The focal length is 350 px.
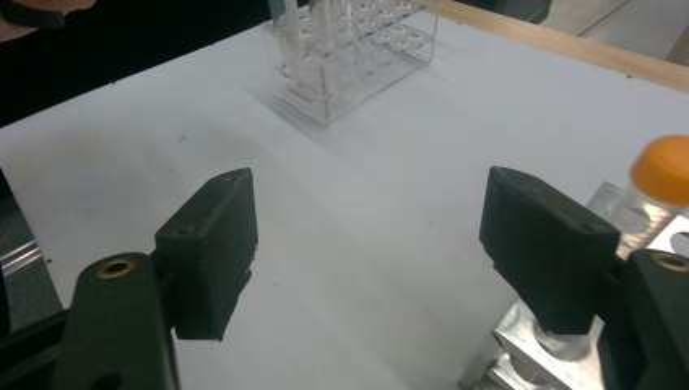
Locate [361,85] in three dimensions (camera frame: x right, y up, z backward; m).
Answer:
(0.017, 0.105, -0.333)

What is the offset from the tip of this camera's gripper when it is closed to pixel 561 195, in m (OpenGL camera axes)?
(0.043, 0.008, 0.029)

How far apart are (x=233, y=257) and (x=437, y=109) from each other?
289 mm

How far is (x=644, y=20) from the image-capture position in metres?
1.877

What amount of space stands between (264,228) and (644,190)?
20.9 centimetres

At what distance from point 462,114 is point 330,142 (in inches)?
4.92

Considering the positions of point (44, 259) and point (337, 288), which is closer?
point (337, 288)

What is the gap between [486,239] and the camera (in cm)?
10.1

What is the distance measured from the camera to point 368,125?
321 mm

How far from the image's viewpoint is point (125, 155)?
0.313 metres

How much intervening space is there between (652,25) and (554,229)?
8.282ft

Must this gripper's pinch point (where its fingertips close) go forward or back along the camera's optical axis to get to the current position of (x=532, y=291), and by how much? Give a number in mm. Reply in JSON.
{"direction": "back", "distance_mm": 29}

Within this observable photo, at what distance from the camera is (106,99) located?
1.226ft

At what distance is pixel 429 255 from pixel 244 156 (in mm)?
175

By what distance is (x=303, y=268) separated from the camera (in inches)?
9.03

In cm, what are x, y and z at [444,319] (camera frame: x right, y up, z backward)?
(5.8, -7.1, -20.3)

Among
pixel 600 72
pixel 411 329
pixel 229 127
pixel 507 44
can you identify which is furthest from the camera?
pixel 507 44

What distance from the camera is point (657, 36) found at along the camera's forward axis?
5.752 feet

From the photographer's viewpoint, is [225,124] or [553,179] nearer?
[553,179]

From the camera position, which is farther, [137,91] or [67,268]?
[137,91]

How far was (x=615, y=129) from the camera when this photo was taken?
301mm

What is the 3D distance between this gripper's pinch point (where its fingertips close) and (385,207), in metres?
0.149

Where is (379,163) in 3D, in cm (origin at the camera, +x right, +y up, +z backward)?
(2.9, 2.7, -28.9)

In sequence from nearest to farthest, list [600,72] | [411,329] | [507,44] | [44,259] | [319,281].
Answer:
[411,329] < [319,281] < [44,259] < [600,72] < [507,44]

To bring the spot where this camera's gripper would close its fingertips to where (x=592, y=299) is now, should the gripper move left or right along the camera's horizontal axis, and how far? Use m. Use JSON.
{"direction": "right", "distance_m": 0.043}

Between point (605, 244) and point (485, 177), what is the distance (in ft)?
0.697

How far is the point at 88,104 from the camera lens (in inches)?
14.54
